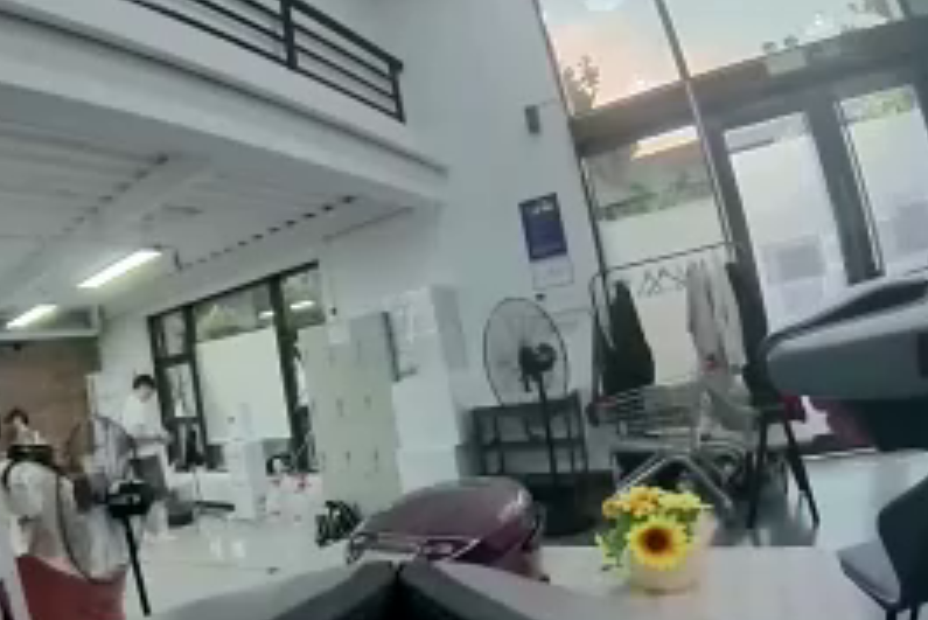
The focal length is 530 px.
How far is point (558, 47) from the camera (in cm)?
395.4
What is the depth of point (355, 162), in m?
3.303
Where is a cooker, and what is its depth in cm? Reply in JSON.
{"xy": [449, 530], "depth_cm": 73.0}
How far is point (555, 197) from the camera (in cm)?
377.8
